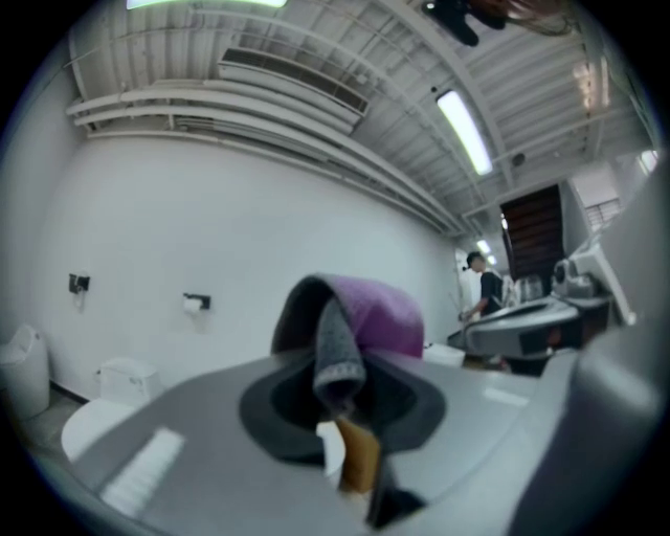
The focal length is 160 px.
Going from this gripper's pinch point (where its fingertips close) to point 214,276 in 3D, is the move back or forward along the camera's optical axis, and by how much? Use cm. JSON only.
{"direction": "forward", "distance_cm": 85.8}

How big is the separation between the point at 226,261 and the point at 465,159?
2823mm

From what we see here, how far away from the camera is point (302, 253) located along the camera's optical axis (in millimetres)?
1358

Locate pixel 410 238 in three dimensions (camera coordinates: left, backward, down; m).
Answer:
(-1.175, -2.328, -0.479)

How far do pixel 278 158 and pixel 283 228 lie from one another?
29.68 inches

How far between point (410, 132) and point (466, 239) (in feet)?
10.95

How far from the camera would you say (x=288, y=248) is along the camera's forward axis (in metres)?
1.30

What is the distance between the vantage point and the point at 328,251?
1498 millimetres

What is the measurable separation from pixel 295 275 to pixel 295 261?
0.414 ft

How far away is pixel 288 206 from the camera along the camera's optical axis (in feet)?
4.49

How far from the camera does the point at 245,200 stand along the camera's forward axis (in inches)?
46.07

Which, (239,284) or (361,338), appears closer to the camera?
(361,338)

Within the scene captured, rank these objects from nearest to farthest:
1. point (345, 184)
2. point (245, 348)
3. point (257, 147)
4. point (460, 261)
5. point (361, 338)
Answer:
point (361, 338)
point (245, 348)
point (257, 147)
point (345, 184)
point (460, 261)

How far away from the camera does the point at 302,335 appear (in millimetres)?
118

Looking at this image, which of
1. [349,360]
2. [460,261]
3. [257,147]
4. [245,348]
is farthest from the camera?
[460,261]

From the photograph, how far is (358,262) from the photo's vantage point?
1669 millimetres

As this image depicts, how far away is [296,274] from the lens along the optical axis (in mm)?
1299

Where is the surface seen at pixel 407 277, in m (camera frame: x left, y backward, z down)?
(-0.998, -2.090, 0.132)

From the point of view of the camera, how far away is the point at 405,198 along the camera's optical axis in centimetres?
216.9

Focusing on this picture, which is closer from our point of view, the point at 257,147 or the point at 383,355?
the point at 383,355

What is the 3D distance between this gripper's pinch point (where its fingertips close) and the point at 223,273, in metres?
1.22

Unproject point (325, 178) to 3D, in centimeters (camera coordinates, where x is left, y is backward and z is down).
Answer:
(12.9, -166.1, -103.3)

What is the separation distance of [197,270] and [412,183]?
7.783ft

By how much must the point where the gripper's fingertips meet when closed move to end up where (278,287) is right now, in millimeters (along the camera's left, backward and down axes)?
(461, -1093, 96)

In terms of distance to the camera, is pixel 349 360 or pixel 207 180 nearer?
pixel 349 360

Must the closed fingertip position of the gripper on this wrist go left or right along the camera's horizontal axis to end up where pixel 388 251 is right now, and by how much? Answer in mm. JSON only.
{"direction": "right", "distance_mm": 669}

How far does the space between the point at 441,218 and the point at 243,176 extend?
295.9cm
